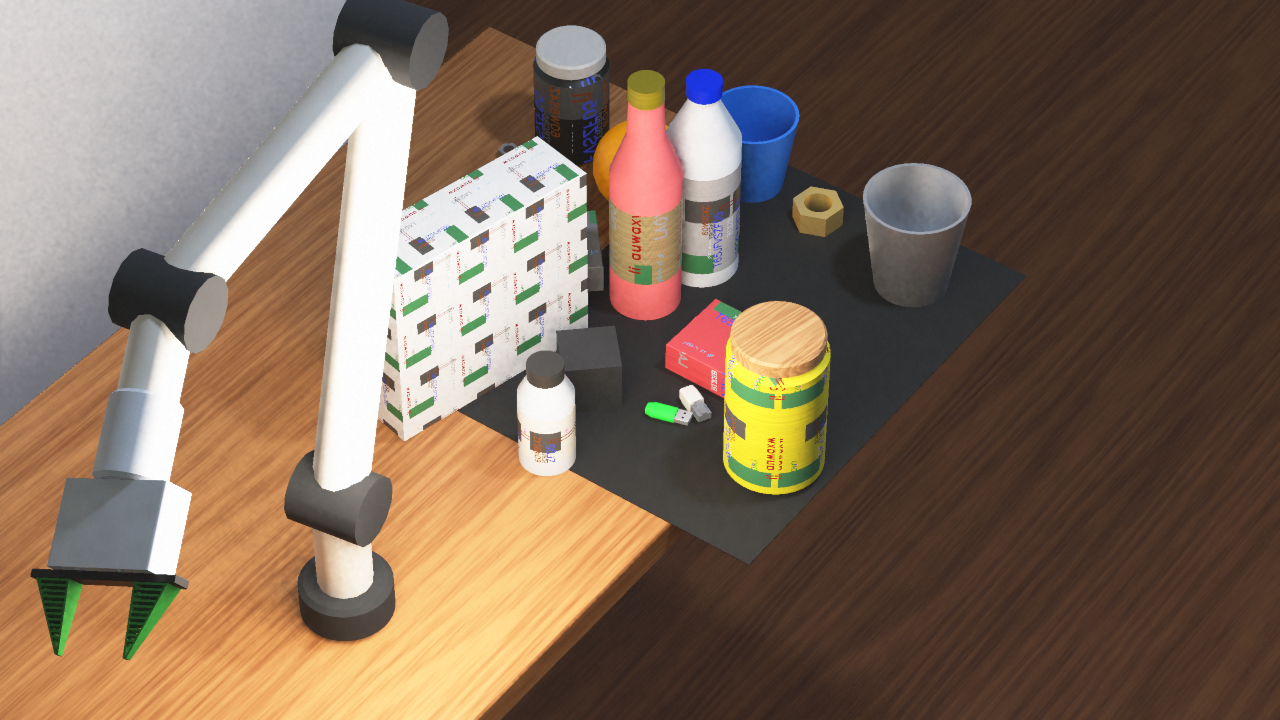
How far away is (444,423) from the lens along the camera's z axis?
8.978ft

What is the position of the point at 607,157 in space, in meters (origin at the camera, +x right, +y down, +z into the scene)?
(-0.028, -0.172, 2.878)

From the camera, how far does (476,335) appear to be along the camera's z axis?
106.63 inches

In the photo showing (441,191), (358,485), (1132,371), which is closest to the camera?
(358,485)

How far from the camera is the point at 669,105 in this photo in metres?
4.154

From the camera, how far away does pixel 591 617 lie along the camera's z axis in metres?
2.607

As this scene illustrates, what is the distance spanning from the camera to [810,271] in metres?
2.868

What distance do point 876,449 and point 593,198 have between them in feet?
2.883

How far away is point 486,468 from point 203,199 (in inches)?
22.43

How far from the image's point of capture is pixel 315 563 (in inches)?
100.35

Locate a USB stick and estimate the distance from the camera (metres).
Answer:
(668,413), 2.731 metres

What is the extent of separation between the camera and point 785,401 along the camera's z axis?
8.529 feet

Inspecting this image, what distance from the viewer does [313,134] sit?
2298 mm

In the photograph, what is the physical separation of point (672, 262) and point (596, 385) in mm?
135

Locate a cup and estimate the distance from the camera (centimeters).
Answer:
(914, 230), 286.1 centimeters

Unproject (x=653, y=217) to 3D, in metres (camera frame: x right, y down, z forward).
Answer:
(0.011, -0.116, 2.745)

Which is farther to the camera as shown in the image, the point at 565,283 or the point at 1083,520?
the point at 1083,520

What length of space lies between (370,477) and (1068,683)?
3.969 ft

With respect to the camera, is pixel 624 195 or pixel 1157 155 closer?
pixel 624 195
